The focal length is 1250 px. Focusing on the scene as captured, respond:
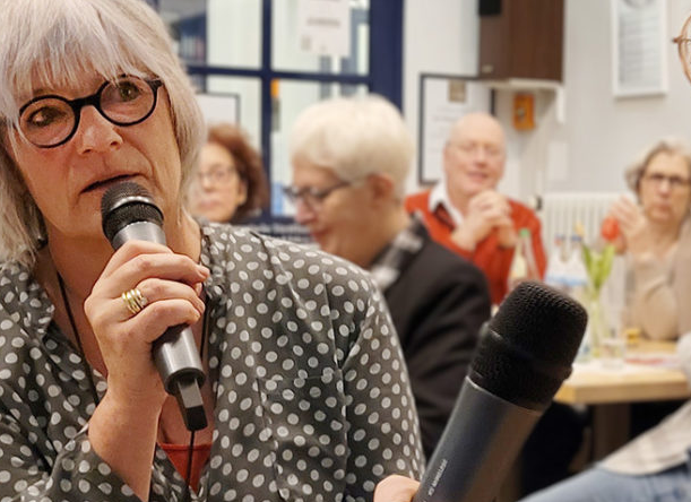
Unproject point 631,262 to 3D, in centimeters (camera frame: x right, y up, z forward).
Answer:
(98, -4, 423)

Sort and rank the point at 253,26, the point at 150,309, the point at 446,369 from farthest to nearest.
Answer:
the point at 253,26, the point at 446,369, the point at 150,309

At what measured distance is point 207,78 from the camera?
236 inches

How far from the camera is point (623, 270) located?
3.90 meters

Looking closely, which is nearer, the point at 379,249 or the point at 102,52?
the point at 102,52

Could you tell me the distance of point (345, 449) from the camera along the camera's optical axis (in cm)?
131

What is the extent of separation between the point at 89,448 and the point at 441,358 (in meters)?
1.49

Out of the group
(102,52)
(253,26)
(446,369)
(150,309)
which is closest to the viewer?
(150,309)

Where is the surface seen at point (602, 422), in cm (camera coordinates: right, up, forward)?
(76, -51, 365)

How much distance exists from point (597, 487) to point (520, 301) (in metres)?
2.44

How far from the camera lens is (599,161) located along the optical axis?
651 centimetres

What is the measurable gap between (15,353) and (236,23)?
495 cm

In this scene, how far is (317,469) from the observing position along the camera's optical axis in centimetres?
130

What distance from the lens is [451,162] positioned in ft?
17.0

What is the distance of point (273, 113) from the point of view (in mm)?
6086

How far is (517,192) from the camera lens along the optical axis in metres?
6.95

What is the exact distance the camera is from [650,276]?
420 centimetres

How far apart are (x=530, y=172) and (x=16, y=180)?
5.76 metres

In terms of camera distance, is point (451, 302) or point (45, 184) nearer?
point (45, 184)

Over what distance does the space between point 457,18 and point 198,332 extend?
218 inches

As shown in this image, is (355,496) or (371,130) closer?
(355,496)

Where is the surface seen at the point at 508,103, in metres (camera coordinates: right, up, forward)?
(0.91, 0.82, 6.96)

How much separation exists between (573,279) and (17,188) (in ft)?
8.27
